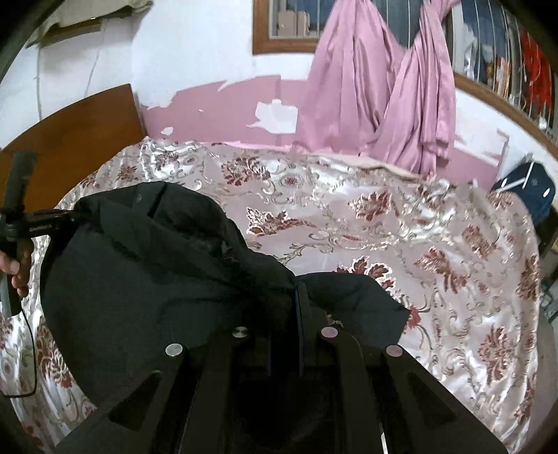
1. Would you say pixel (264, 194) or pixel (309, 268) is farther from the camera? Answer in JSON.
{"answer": "pixel (264, 194)"}
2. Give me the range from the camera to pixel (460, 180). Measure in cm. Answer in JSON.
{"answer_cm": 70.1}
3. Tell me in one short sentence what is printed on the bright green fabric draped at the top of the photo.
The fabric draped at the top is pink, not bright green, and it looks plain.
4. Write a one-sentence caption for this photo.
Dark clothing lies on a bed with a patterned cover as dark gripper parts reach in from the edge of the view.
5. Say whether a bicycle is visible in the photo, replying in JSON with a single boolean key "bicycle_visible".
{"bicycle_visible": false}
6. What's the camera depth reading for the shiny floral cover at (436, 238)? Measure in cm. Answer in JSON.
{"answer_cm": 51.0}
